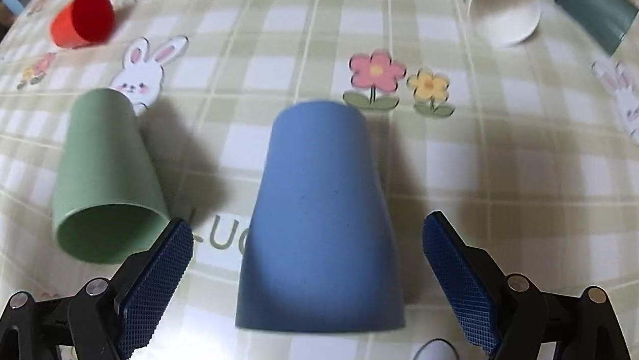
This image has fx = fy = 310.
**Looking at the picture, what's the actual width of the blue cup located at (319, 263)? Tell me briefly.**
Around 0.056 meters, I'd say.

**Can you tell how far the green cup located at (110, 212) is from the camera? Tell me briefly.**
Somewhere near 0.180 meters.

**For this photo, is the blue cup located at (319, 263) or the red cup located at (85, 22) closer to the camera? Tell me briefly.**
That's the blue cup.

